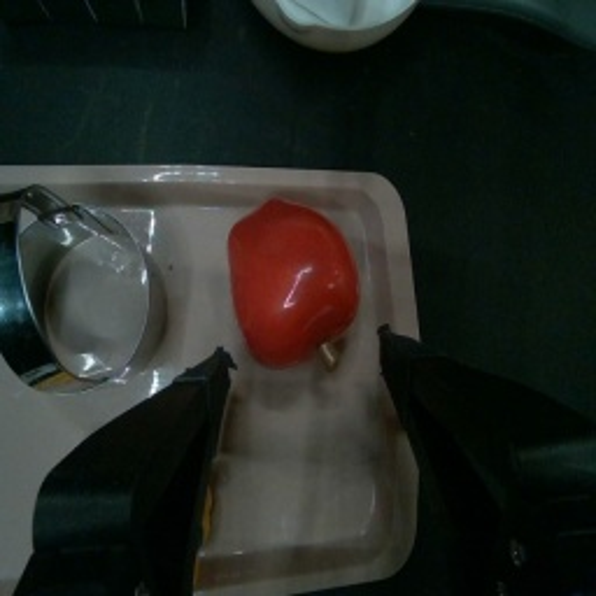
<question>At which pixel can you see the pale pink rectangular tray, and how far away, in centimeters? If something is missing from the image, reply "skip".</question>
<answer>(385, 501), 18 cm</answer>
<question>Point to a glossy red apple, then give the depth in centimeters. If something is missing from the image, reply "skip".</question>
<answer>(294, 282), 14 cm</answer>
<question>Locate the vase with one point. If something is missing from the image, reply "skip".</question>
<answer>skip</answer>
